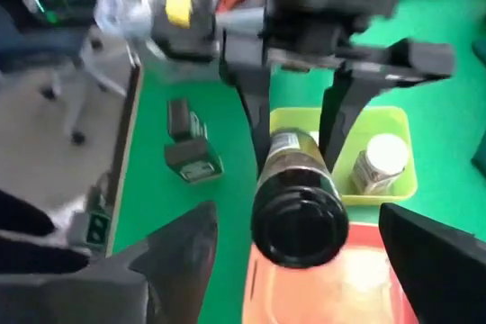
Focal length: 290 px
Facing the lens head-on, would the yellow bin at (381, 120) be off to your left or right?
left
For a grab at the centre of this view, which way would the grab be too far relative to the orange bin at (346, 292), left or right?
left
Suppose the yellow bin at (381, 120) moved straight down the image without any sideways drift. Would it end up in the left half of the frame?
no
